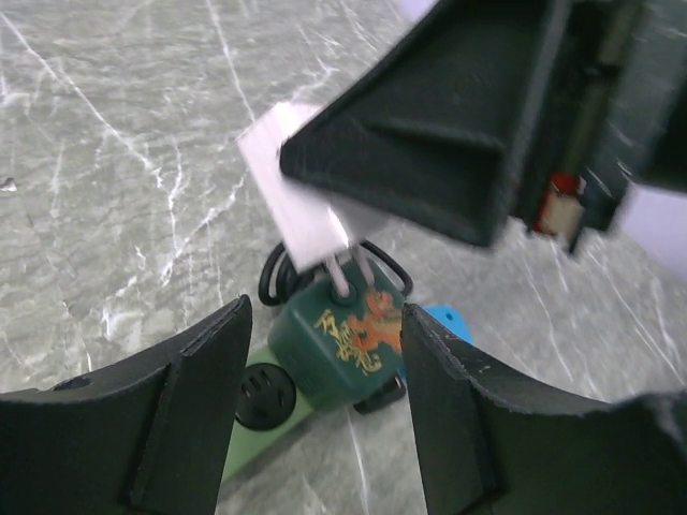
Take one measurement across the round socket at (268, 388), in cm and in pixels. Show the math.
Actual size ≈ 3.2 cm
Opposite edges: (262, 430), (272, 365)
Size in pixels = √((272 − 262)² + (430 − 365)²) = 66 px
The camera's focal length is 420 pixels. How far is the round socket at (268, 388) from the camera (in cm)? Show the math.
Distance = focal length × actual size / size in pixels = 420 × 3.2 / 66 = 20.4 cm
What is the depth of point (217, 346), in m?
0.111
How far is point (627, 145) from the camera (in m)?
0.092
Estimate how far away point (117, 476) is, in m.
0.065
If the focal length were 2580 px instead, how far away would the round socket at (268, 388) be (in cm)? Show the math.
Distance = focal length × actual size / size in pixels = 2580 × 3.2 / 66 = 125.1 cm
